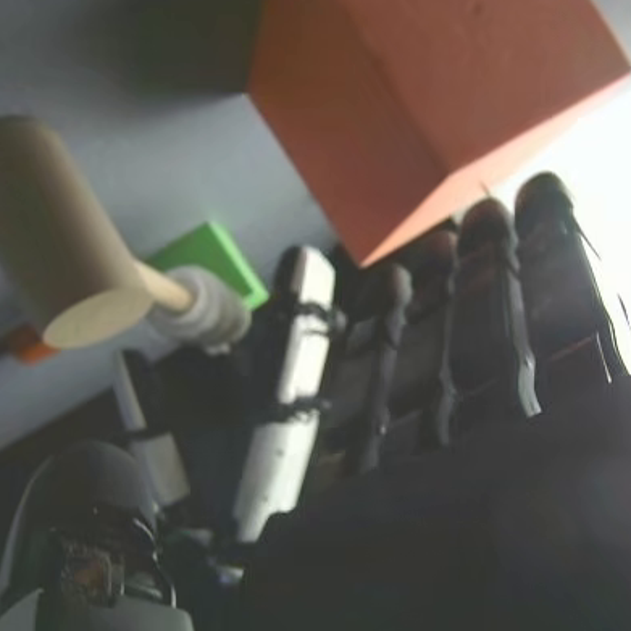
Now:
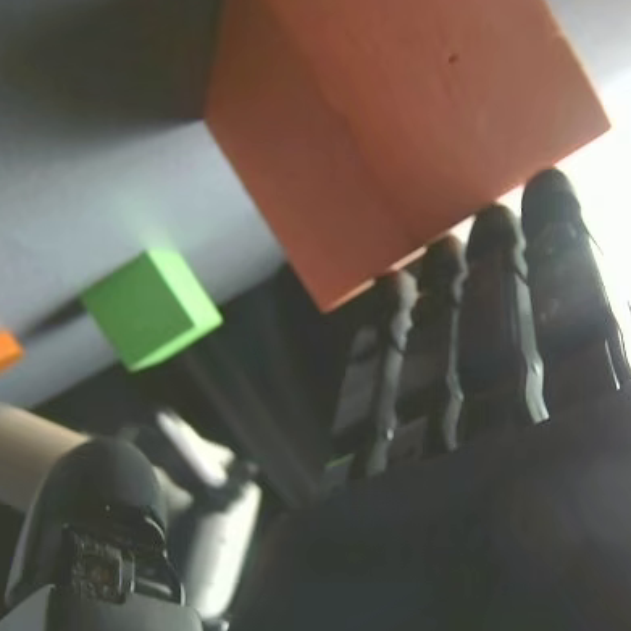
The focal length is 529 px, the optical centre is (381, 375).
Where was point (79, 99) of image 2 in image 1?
[139, 66]
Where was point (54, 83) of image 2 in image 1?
[118, 49]
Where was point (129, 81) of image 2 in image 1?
[182, 50]
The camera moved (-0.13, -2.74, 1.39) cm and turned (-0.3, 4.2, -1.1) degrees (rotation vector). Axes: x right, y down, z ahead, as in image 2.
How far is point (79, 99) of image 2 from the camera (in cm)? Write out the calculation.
Match in image 1: (139, 66)
Lens distortion: small
Without the rotation = (139, 66) rotated by (0.3, -4.2, 1.1) degrees = (96, 46)
Shift in y = 46 - 99 = -53 px
Pixels from centre = 46 - 375 = -329 px
Depth = (focal length · move down - pixels from centre · move ahead) / shift = (529 · (-2.74) - (-329) · 1.39) / (-53) = (-1449.46 - (-457.31)) / (-53) = -992.15 / (-53) = 18.7 cm
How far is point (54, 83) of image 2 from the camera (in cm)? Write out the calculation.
Match in image 1: (118, 49)
Lens distortion: small
Without the rotation = (118, 49) rotated by (0.3, -4.2, 1.1) degrees = (73, 26)
Shift in y = 26 - 83 = -57 px
Pixels from centre = 26 - 375 = -349 px
Depth = (focal length · move down - pixels from centre · move ahead) / shift = (529 · (-2.74) - (-349) · 1.39) / (-57) = (-1449.46 - (-485.11)) / (-57) = -964.35 / (-57) = 16.9 cm
